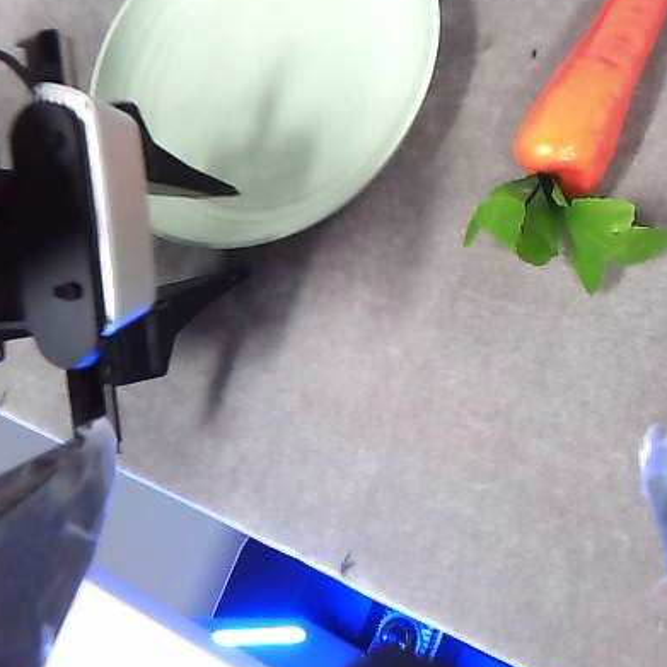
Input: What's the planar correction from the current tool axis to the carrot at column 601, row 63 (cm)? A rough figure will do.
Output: The gripper should go 9cm right and 5cm up.
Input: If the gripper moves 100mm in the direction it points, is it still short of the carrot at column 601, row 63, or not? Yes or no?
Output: yes
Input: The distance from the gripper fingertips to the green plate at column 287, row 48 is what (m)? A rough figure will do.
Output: Close to 0.33m.
